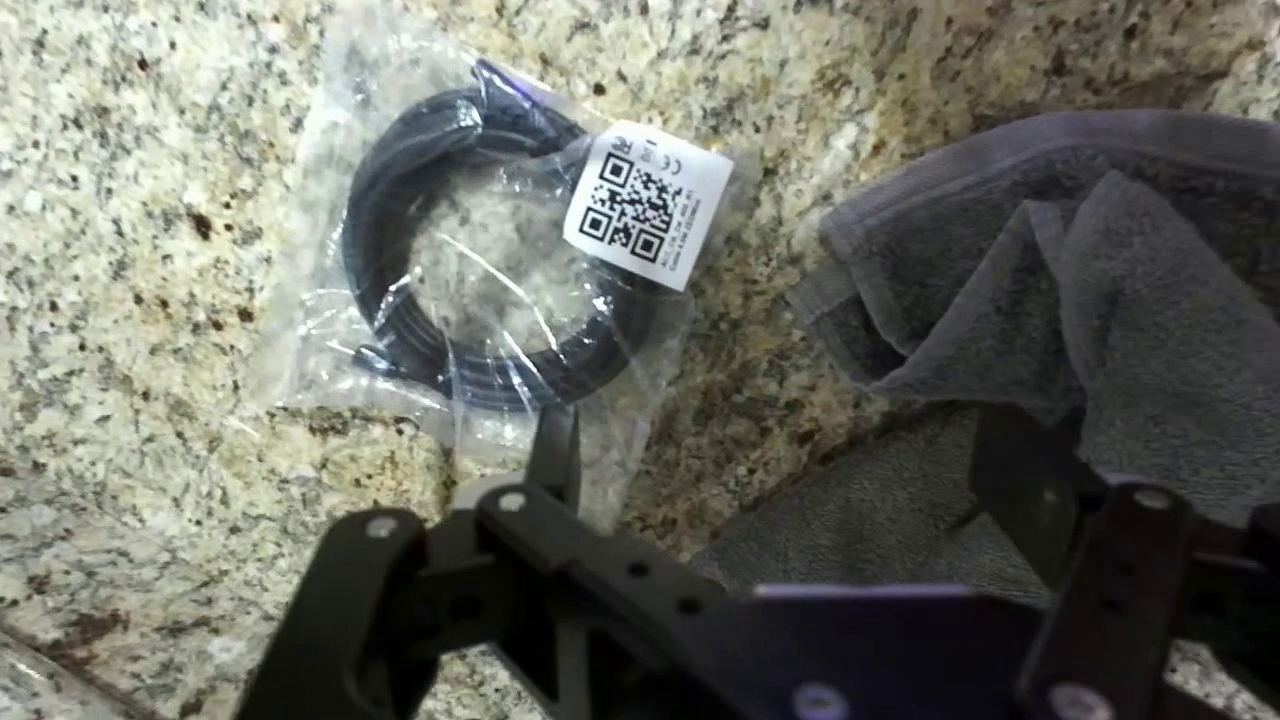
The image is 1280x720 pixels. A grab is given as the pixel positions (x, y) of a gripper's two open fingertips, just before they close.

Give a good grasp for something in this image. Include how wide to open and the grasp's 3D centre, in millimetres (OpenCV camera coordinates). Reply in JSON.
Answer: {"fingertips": [[611, 292], [695, 99]], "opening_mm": 82, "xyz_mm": [3, -65, 292]}

